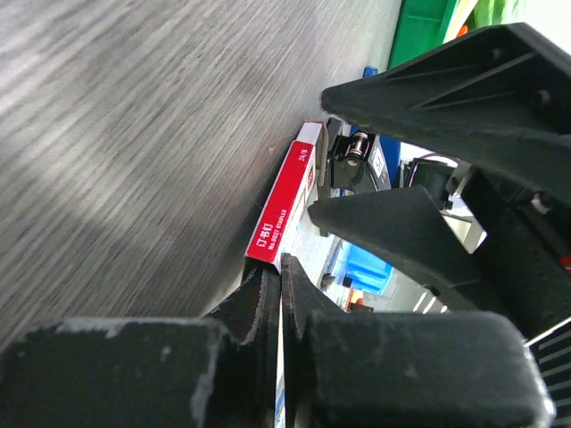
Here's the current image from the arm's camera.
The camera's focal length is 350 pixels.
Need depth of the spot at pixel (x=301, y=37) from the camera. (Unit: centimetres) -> It's about 13.6 centimetres away.
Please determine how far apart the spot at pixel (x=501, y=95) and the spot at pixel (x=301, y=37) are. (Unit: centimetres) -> Roughly 8.3 centimetres in a straight line.
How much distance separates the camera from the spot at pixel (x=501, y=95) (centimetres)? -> Its depth is about 13.8 centimetres.
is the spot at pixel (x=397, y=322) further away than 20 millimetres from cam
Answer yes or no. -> yes
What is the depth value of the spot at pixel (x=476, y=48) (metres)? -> About 0.144 metres from the camera.
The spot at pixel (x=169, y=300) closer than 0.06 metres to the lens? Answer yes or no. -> no
